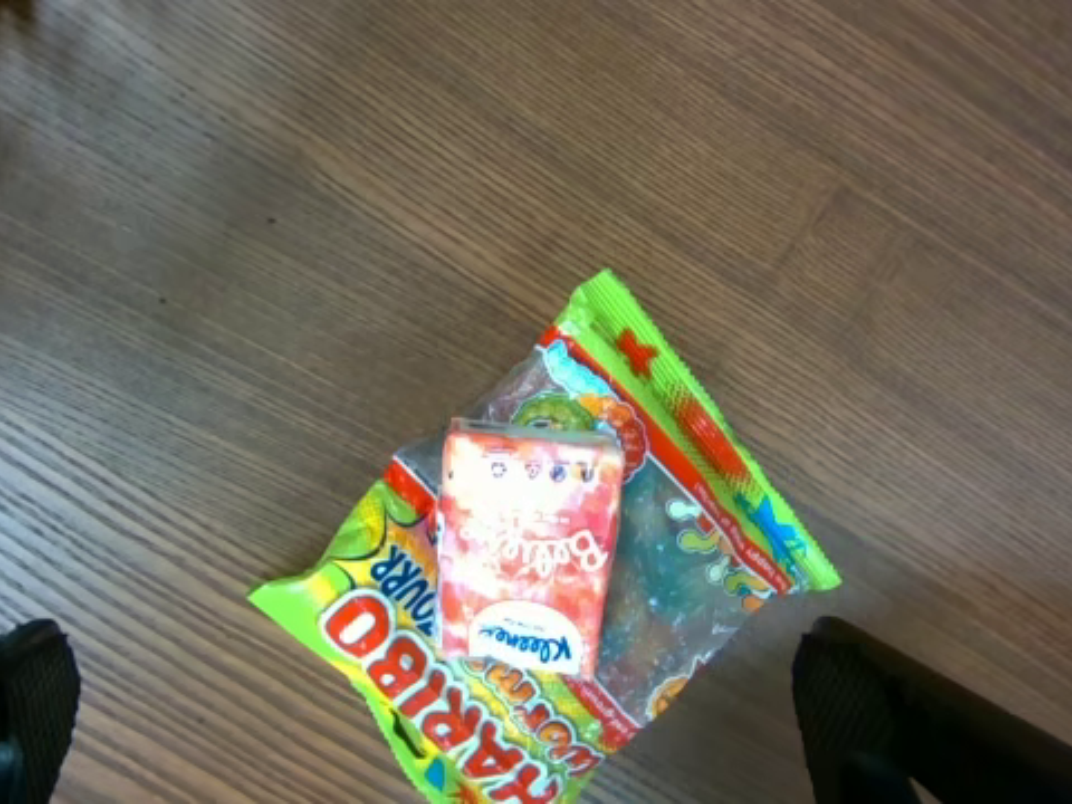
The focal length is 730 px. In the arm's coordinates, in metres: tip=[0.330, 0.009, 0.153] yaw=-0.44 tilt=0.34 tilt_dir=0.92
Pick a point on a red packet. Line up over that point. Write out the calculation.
Red packet: pixel (530, 501)
Where the gripper would land: (404, 438)
Gap right in the picture ≈ 0.036 m
Gap up in the picture ≈ -0.010 m
Picture right, in the arm's axes = (cos(yaw), sin(yaw)) = (cos(-0.44), sin(-0.44)) = (0.905, -0.426)
Picture up, in the arm's axes = (-sin(yaw), cos(yaw)) = (0.426, 0.905)
Move = gap right · picture right + gap up · picture up = 0.036 · (0.905, -0.426) + (-0.010) · (0.426, 0.905) = (0.028, -0.024) m
New position = tip + move = (0.330, 0.009) + (0.028, -0.024) = (0.358, -0.015) m
Distance to move = √(0.028² + (-0.024)²) = 0.037 m
Lined up before the move (within 0.02 m)? 0.037 ≥ 0.02, so no
